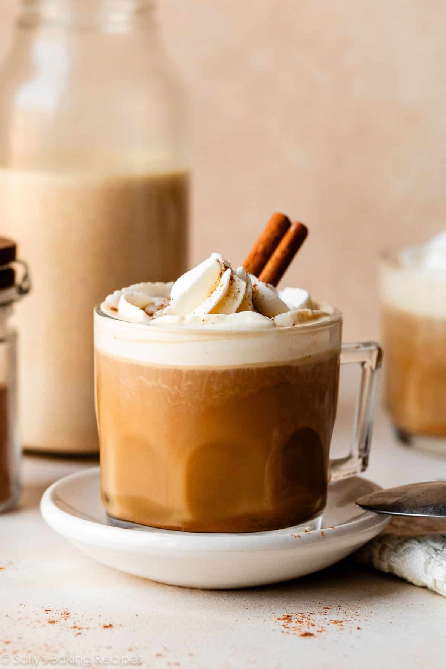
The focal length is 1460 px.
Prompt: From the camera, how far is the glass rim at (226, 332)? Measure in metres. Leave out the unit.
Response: 0.540

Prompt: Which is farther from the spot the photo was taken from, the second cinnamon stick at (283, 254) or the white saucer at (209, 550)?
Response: second cinnamon stick

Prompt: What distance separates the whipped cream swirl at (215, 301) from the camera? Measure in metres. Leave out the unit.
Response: 0.558

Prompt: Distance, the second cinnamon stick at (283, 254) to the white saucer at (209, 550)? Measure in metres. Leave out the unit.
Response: 0.143

